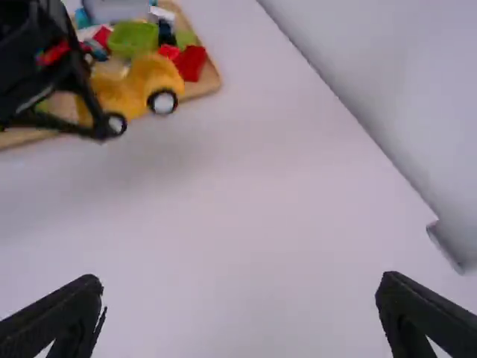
1. Tell me how to nudge the arm so it's aiming right at the red block at (191,63). Measure in cm.
7.8 centimeters left, 4.1 centimeters up
2. How far must the jaws travel forward to reach the level of the red block at (191,63) in cm?
43.0 centimeters
